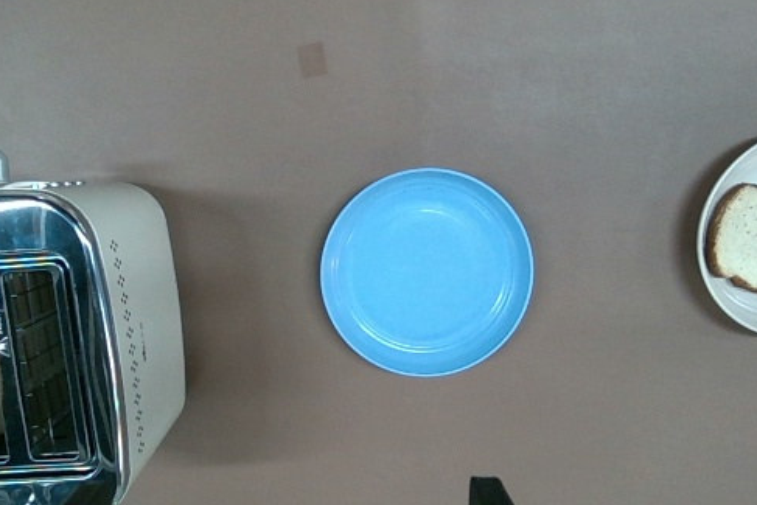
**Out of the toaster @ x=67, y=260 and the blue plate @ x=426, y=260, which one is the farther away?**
the blue plate

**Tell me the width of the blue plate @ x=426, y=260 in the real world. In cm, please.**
19.9 centimeters

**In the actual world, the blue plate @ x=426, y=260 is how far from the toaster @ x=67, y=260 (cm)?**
31.8 centimeters

